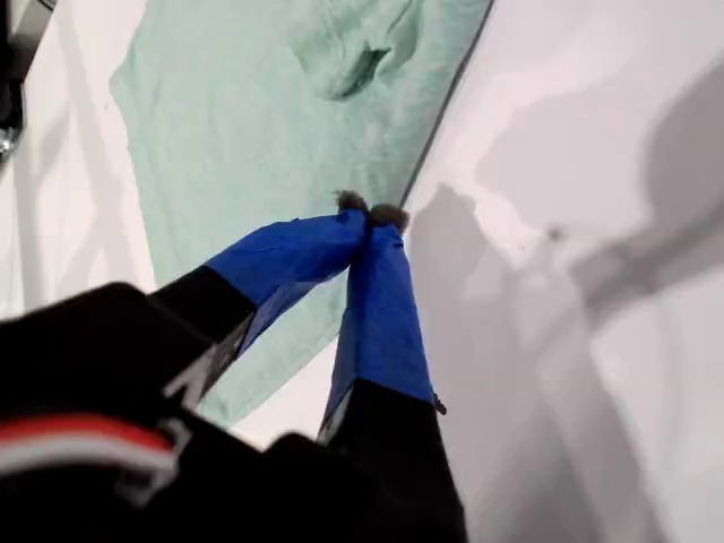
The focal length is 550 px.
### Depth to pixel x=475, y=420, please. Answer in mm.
214 millimetres

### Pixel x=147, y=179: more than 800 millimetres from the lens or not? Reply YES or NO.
NO

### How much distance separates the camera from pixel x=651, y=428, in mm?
173 millimetres

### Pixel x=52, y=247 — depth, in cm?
49.6 centimetres

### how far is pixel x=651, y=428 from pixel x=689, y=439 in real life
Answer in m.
0.010 metres

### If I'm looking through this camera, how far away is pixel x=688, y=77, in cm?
16.4 centimetres

